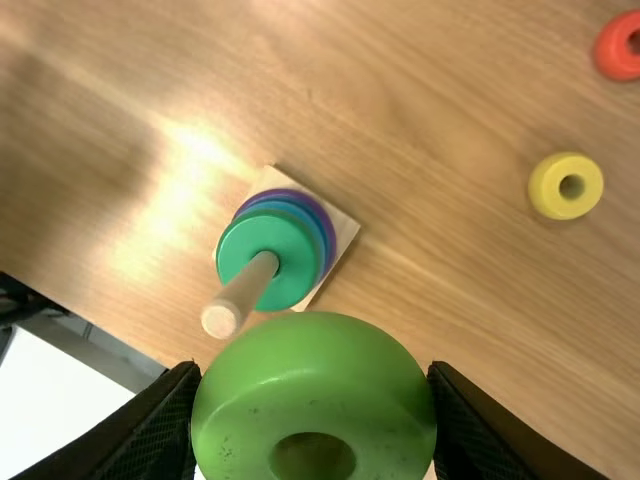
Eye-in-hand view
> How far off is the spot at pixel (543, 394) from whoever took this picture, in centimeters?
32.4 centimeters
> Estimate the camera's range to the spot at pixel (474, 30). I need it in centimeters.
27.8 centimeters
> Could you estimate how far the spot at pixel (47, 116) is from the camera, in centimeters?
30.4 centimeters
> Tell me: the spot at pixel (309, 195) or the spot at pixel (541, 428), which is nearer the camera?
the spot at pixel (309, 195)
